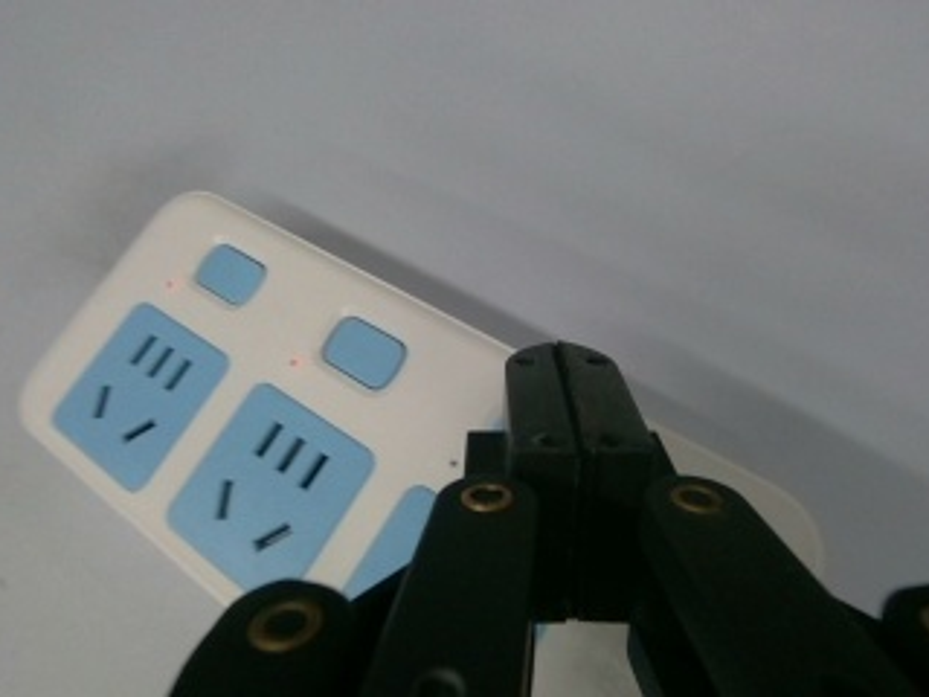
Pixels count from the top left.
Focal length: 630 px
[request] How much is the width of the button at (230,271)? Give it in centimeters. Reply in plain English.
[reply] Around 1.1 cm, I'd say.
